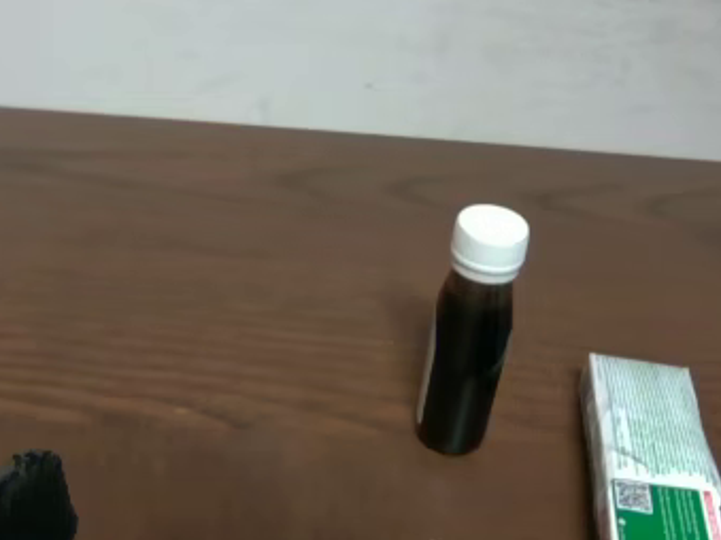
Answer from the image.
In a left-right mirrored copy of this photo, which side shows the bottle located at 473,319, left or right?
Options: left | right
left
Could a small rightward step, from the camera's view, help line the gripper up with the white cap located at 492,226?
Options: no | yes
yes
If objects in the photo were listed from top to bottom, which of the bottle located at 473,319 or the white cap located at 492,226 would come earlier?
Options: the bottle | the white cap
the white cap
